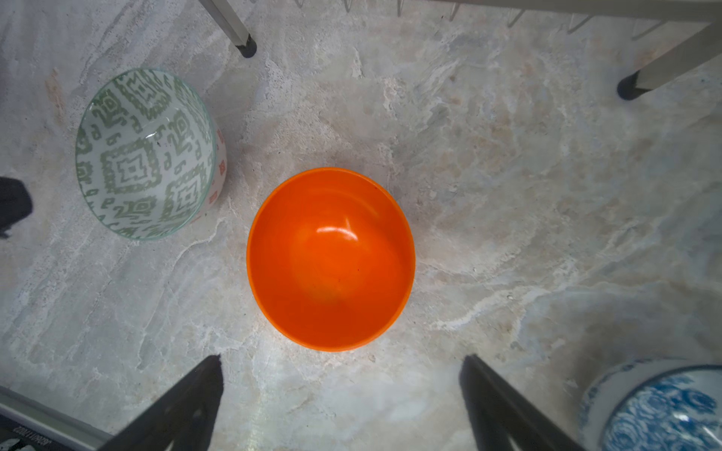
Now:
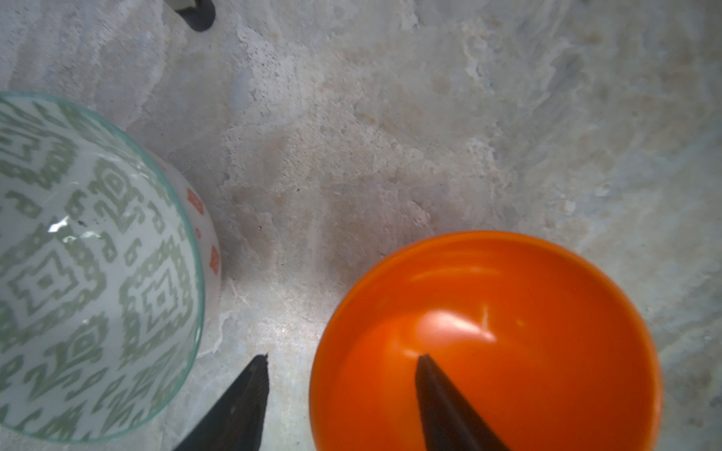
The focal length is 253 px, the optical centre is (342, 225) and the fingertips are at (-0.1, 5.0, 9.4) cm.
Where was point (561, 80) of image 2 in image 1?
[435, 120]
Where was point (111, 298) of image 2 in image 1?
[161, 189]
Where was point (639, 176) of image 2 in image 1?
[475, 184]
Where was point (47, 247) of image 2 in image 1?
[138, 151]
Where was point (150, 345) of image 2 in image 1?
[175, 217]
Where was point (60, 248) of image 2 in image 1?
[144, 154]
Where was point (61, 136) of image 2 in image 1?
[166, 93]
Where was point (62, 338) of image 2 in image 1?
[132, 199]
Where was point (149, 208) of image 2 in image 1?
[195, 144]
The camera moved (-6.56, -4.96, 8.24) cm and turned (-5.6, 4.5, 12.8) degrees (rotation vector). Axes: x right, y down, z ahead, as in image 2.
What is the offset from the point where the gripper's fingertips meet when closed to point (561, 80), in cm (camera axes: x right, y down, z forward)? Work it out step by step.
In image 1: (435, 120)
Lens distortion: small
With the camera's turn undone = (435, 120) rotated by (5.6, -4.5, -12.8) degrees = (388, 76)
Parallax in x = 388 − 561 = -173 px
Pixels from centre = 388 − 342 = 46 px
Depth = (focal length × move right − pixels from centre × move ahead) / parallax = (253 × (-6.56) − 46 × 8.24) / (-173) = (-1659.68 − 379.04) / (-173) = -2038.72 / (-173) = 11.8 cm
Right of the camera ≈ 10.3 cm
Down from the camera ≈ -6.3 cm
Offset = (right, down, depth) − fingertips = (10.3, -6.3, 11.8) − (-0.1, 5.0, 9.4) = (10.4, -11.3, 2.4) cm
Is that point where the fingertips would close? no
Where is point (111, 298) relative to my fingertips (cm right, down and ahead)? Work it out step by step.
In image 1: (161, 189)
Lens distortion: small, but non-square pixels can throw off triangulation
Estimated depth ≈ 13.6 cm
Right of the camera ≈ -12.4 cm
Down from the camera ≈ 3.7 cm
Offset = (right, down, depth) − fingertips = (-12.4, 3.7, 13.6) − (-0.1, 5.0, 9.4) = (-12.3, -1.3, 4.2) cm
Is that point where the fingertips would close? no
